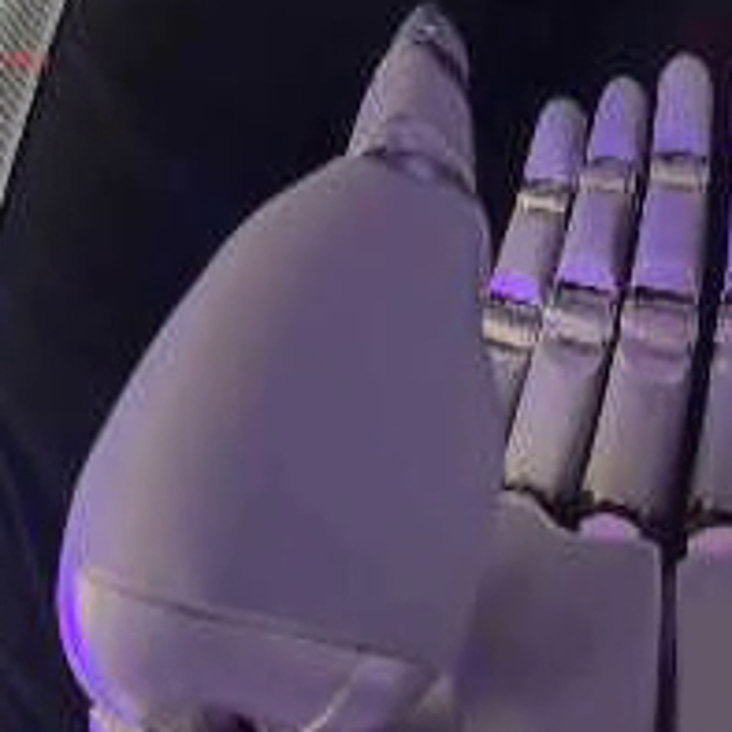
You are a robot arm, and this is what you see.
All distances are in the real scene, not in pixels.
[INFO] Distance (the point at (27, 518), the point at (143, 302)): 52.0 centimetres
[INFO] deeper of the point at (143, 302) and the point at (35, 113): the point at (35, 113)
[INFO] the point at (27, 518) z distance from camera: 97.3 centimetres
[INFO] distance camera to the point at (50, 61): 105.1 centimetres
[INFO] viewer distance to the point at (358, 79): 68.8 centimetres
